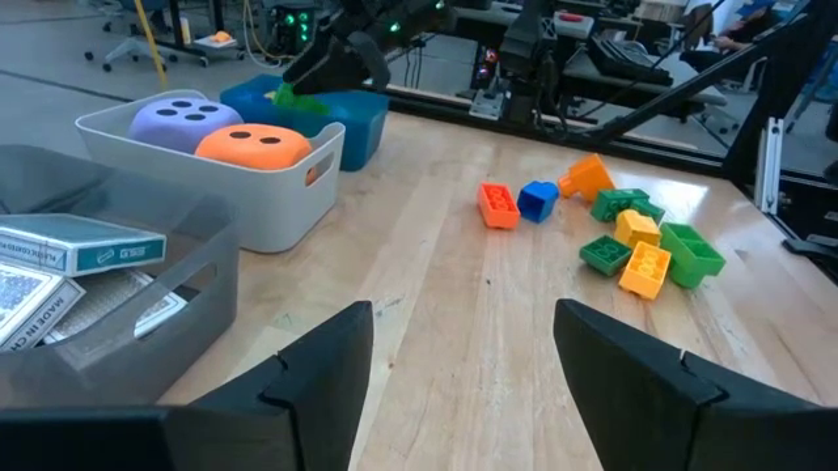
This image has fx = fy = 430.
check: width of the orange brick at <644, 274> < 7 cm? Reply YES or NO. YES
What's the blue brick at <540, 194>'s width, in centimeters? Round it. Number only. 4
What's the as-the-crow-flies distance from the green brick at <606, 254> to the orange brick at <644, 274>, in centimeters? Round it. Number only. 4
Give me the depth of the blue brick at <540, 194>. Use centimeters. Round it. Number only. 47
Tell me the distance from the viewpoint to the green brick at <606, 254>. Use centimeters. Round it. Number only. 41
